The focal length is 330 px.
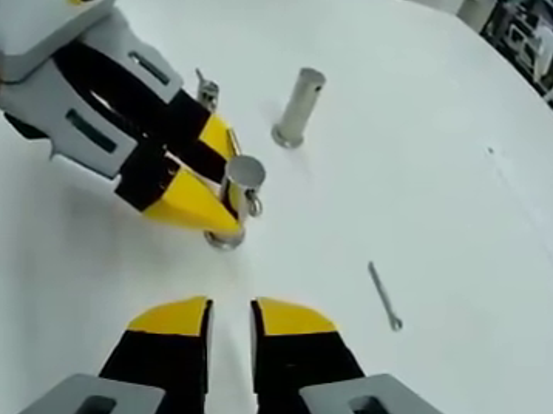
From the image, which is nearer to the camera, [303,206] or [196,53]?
[303,206]

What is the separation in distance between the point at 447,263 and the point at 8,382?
0.31 metres

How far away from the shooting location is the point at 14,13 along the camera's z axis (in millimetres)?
66

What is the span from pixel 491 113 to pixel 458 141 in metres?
0.18

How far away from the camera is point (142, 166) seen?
0.13 m

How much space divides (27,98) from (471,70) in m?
0.70

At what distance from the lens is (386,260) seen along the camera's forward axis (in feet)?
0.75

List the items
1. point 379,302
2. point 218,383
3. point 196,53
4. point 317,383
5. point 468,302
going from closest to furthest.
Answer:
point 317,383
point 218,383
point 379,302
point 468,302
point 196,53

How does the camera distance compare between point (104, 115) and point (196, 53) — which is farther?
point (196, 53)

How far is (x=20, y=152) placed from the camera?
0.602ft

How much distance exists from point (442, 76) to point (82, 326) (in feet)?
1.81

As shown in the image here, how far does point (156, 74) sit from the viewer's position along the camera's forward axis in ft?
0.49

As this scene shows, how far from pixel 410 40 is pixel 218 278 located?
535 millimetres

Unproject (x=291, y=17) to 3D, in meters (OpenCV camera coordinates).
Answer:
(0.030, -0.264, 0.411)

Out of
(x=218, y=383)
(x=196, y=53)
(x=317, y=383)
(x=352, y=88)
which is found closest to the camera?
(x=317, y=383)

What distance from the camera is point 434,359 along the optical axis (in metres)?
0.20

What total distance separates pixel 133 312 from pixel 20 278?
0.07m

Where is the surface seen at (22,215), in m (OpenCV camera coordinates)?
(-0.158, 0.012, 0.162)

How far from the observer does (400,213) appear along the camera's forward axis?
0.846 ft

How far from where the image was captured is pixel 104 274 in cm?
16.6

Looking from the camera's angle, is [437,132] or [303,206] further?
[437,132]

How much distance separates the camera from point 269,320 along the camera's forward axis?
0.10 metres

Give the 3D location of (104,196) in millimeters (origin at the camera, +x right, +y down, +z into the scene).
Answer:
(-110, -4, 190)
